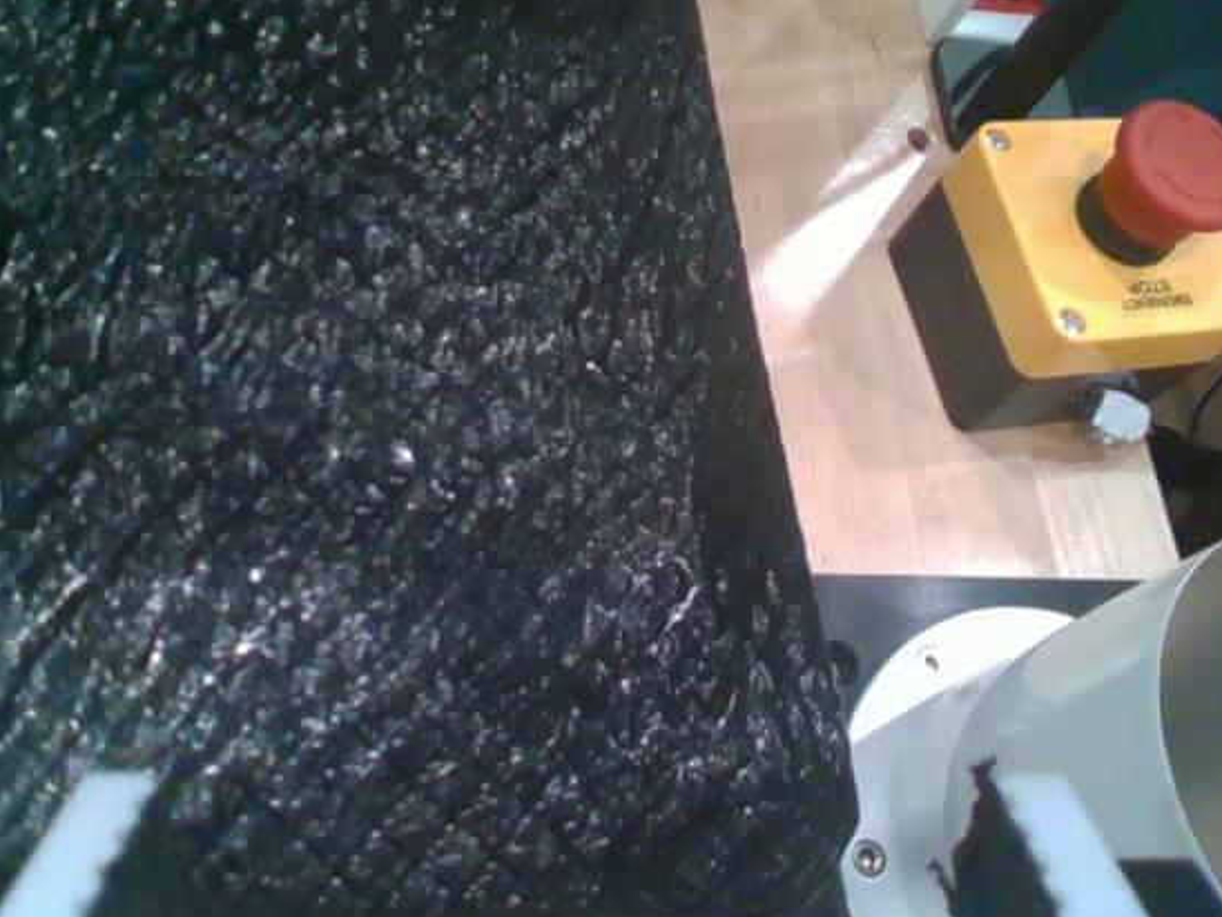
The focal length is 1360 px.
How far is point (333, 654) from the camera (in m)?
0.226
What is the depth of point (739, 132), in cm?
43.1
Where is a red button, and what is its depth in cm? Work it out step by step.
Position in the image: (1176, 179)
Edge pixels: (1138, 237), (1215, 122)
Size in the image = √((1215 - 1138)² + (237 - 122)²) = 138 px
True size ≈ 3.6 cm
Depth = focal length · true size / size in the image = 1360 · 3.6 / 138 = 35.5 cm
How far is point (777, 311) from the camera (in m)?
0.404
